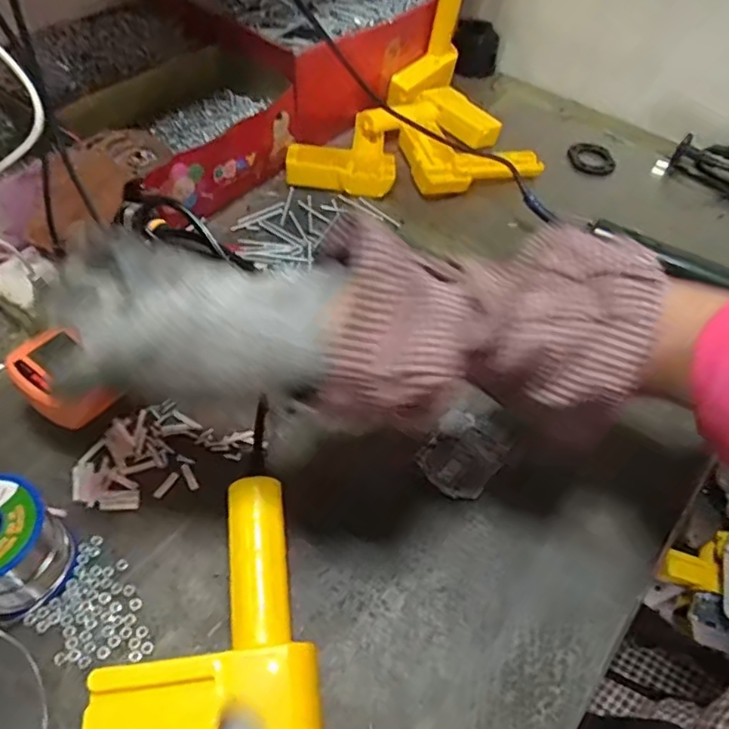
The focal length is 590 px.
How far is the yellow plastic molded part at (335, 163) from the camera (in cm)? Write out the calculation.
Endpoints: (285, 158), (395, 158)
True size ~ 12.2 cm
Apparent size = 395 - 285 = 110 px
Distance = focal length * true size / apparent size = 590 * 12.2 / 110 = 65.4 cm
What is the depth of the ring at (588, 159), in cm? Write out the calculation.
Endpoints: (566, 155), (616, 163)
True size ~ 6.0 cm
Apparent size = sqrt((616 - 566)**2 + (163 - 155)**2) = 51 px
Distance = focal length * true size / apparent size = 590 * 6.0 / 51 = 69.4 cm
